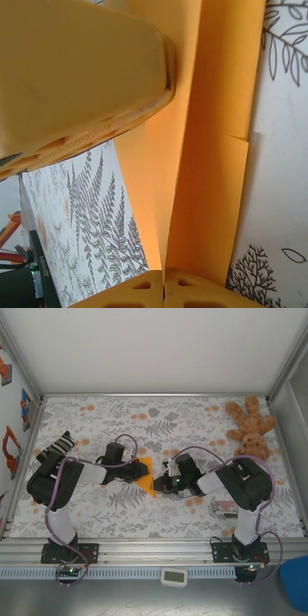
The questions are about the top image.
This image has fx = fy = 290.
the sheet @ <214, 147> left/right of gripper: Right.
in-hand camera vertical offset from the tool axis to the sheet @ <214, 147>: 5 centimetres up.
